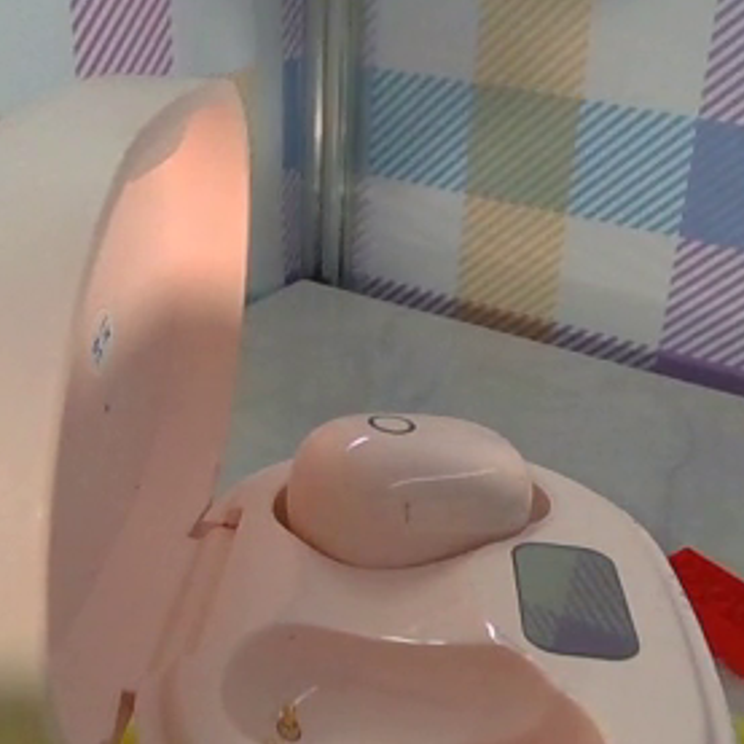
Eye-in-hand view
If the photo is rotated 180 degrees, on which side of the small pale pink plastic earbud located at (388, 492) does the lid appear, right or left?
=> right
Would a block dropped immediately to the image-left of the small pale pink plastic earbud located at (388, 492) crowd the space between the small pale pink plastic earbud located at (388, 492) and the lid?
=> yes
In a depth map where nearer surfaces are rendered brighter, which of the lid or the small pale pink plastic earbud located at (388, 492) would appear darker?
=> the small pale pink plastic earbud
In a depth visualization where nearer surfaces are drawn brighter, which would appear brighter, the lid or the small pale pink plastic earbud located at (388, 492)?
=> the lid
